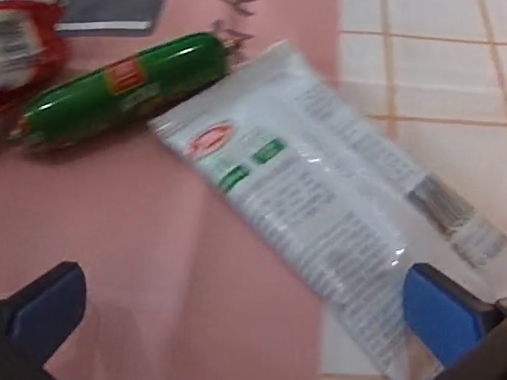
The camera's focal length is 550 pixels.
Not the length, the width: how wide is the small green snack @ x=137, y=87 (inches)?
0.9
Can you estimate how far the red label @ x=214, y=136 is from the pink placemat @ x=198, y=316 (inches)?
2.6
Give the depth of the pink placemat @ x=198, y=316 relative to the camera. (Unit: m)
0.162
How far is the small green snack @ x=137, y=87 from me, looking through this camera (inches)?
7.7
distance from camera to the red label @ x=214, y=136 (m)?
0.196
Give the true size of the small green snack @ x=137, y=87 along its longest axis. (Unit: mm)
86
